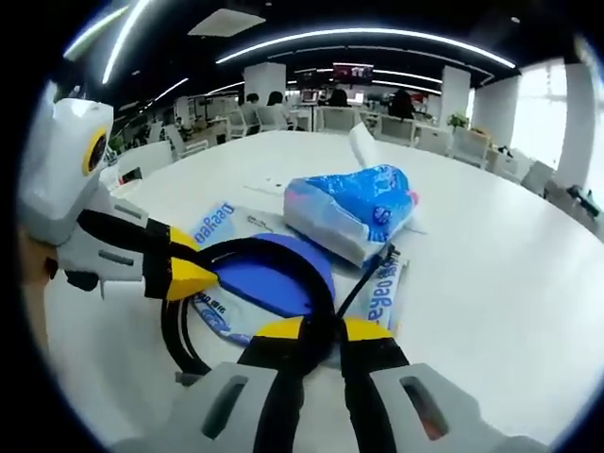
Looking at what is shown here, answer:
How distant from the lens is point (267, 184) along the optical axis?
34.2 centimetres

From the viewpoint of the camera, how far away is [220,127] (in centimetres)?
379.3

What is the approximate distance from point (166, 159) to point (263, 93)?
12.273ft

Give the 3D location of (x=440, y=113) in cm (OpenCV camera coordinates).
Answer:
(318.8, -311.6, 387.9)

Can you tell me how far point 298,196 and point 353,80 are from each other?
376.3cm

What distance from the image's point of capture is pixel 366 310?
0.443 feet

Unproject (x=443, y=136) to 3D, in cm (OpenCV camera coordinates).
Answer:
(185.3, -143.1, 232.7)

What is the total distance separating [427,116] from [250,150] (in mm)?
5181

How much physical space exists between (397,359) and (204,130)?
5.363 m

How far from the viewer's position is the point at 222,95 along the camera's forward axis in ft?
12.906

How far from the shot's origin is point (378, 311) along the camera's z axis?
12.8 cm

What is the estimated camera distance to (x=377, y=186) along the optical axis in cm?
18.8

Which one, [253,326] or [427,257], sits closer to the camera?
[253,326]

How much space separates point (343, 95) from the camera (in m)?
2.254

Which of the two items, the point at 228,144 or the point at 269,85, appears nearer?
the point at 228,144

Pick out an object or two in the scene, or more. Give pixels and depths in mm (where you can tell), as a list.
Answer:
- black cable [316, 283]
- tissue pack [349, 212]: 165 mm
- pouch [373, 293]: 146 mm

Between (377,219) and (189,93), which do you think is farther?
(189,93)

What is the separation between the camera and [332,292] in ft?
0.500
